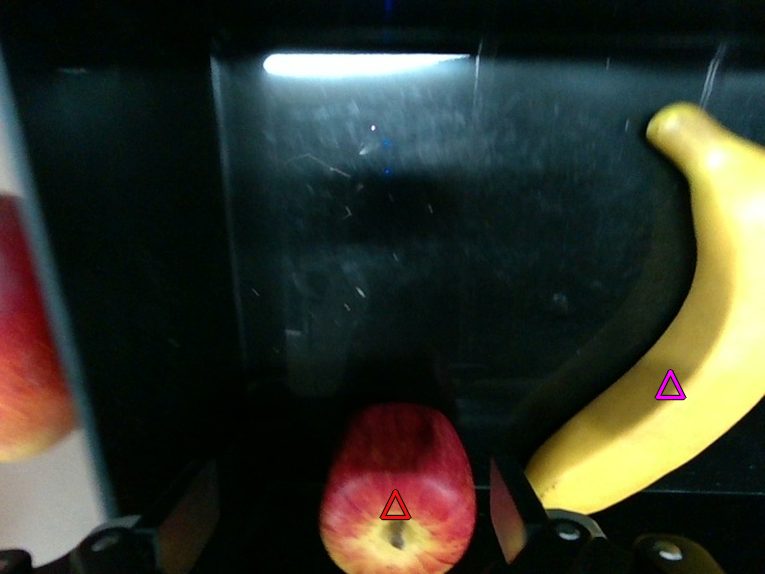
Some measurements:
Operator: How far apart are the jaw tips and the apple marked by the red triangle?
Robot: 27 mm
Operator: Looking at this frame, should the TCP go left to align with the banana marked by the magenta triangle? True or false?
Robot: False
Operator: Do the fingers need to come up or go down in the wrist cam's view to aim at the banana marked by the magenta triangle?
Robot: Up
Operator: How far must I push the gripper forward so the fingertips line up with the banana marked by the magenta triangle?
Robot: 34 mm
